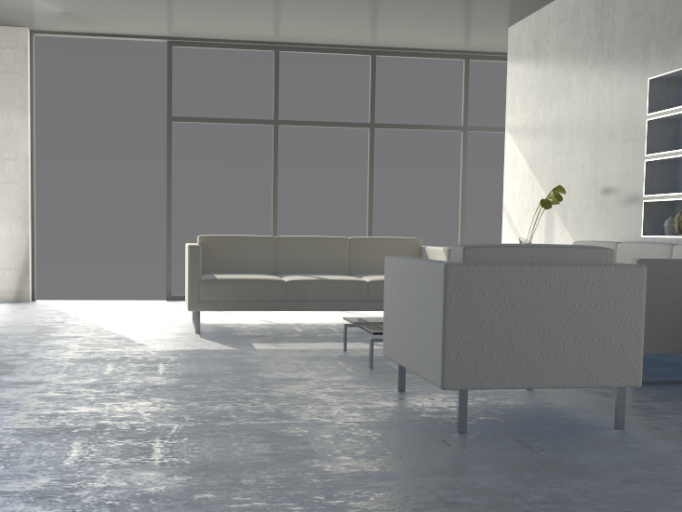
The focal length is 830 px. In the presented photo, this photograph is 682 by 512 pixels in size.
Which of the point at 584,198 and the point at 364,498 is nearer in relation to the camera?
the point at 364,498

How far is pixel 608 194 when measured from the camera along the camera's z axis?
226 inches

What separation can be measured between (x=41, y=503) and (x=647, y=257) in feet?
12.5

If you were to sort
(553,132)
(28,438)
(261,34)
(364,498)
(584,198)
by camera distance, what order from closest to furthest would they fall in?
(364,498)
(28,438)
(584,198)
(553,132)
(261,34)

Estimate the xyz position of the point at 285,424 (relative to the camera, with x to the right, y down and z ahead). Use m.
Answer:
(-0.20, 0.61, 2.96)

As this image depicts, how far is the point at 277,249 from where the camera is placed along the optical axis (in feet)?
20.1

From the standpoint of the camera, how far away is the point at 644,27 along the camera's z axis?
5.37 metres

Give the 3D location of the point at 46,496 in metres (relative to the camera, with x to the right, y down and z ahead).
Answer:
(-0.76, 0.62, 2.08)

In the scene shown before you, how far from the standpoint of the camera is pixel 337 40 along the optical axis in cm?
792

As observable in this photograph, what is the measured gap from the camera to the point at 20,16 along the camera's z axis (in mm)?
7005

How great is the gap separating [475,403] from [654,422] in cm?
67

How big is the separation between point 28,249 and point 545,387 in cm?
580

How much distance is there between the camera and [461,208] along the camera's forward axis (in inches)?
333

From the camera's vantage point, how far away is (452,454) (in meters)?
2.61

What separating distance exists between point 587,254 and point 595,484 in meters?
0.95

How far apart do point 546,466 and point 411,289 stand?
0.94 meters

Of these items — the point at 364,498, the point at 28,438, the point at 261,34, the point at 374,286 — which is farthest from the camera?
the point at 261,34

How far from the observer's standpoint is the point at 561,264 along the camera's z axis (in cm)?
294

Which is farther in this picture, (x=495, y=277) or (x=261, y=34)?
(x=261, y=34)

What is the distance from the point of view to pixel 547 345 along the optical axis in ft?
9.61

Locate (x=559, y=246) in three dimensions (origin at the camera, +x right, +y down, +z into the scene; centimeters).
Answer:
(78, -3, 301)

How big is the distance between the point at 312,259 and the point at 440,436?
344cm

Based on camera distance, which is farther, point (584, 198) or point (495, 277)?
point (584, 198)
